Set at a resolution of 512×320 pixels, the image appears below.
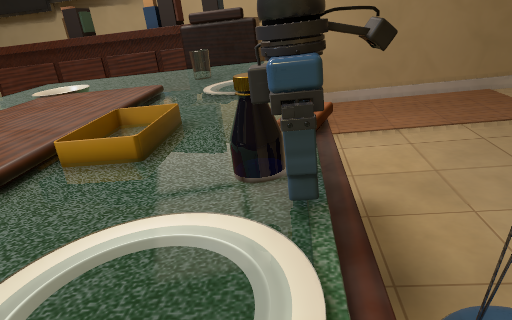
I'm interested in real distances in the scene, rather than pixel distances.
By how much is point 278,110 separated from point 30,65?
2.73 m

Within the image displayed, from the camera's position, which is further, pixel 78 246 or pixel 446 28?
pixel 446 28

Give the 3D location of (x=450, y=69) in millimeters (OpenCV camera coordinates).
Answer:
(2083, -969, 3838)

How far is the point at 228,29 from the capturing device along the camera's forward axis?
2011 mm

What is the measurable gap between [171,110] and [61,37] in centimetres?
419.4

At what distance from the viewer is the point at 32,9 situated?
12.735 feet

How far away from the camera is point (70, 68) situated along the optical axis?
2.46m

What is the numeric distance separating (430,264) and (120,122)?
1.27 meters

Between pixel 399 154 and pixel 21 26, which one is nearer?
pixel 399 154

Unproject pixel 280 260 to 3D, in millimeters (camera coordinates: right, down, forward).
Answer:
(19, 78, 278)

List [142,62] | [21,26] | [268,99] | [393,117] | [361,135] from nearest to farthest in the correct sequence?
[268,99] < [142,62] < [361,135] < [393,117] < [21,26]

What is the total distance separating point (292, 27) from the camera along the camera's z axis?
314 millimetres

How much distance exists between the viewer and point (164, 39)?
2342 mm

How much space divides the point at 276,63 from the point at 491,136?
111.94 inches

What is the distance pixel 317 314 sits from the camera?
8.78 inches

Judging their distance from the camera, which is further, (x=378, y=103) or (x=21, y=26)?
(x=21, y=26)

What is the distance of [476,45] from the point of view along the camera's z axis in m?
3.73

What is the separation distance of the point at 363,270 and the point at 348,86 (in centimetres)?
395.1

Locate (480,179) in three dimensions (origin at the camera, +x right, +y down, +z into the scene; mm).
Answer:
(1263, 110, 2016)

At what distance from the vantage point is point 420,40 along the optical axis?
148.06 inches

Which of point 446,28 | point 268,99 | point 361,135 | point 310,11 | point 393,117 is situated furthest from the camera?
point 446,28

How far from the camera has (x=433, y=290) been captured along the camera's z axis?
128.7 centimetres

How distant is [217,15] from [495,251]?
68.69 inches
